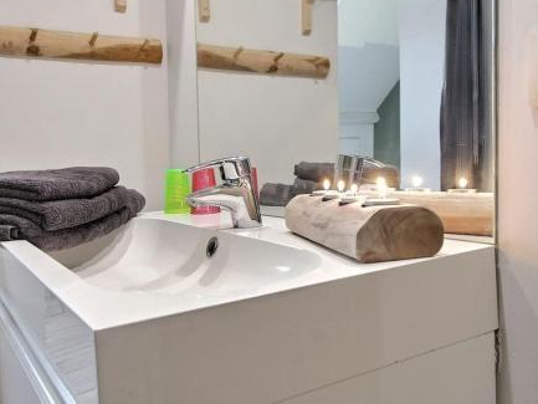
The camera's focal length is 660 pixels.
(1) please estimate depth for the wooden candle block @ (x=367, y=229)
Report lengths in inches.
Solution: 30.4 in.
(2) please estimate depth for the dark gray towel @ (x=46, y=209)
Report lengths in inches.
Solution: 37.8 in.
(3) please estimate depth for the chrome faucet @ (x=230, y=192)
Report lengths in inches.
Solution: 41.8 in.
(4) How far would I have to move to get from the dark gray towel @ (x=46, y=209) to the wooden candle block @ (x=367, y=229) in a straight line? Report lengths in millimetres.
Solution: 466 mm.
